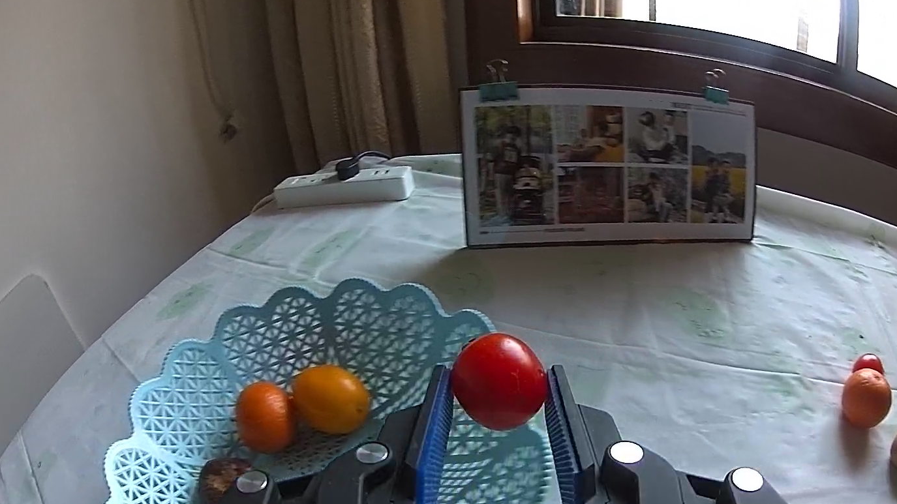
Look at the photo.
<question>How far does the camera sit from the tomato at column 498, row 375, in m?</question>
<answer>Around 0.108 metres.</answer>
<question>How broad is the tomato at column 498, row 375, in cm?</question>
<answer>I'd put it at 2.6 centimetres.</answer>
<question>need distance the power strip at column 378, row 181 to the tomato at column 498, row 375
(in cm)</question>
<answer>Straight line: 40.0 centimetres.</answer>
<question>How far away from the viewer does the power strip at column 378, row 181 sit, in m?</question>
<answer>Close to 0.454 metres.</answer>
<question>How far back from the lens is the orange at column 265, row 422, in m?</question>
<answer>It's 0.169 metres away.</answer>
